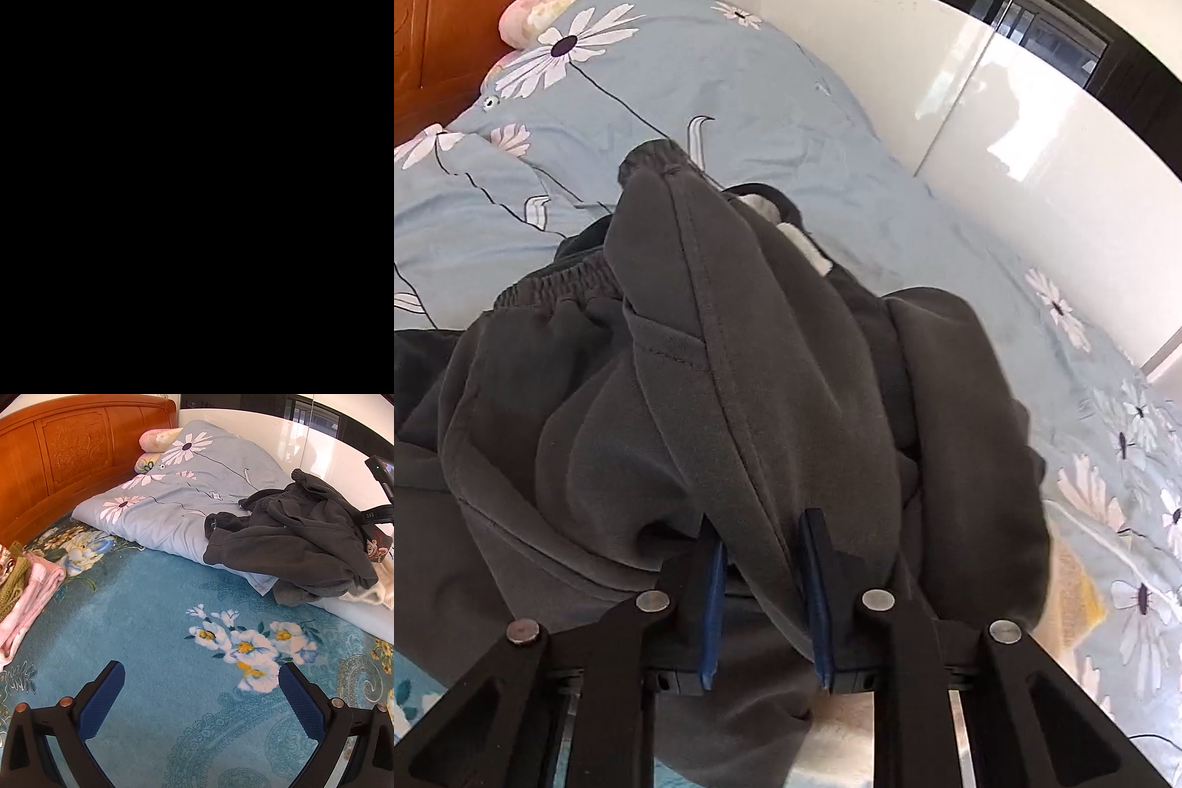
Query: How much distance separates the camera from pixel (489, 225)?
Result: 36.8cm
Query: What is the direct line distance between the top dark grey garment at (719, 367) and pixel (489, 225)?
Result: 45.4cm
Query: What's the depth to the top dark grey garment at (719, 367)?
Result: 11.3cm
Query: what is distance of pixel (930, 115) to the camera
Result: 99.3cm
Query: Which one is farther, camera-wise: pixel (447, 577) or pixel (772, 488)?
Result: pixel (447, 577)
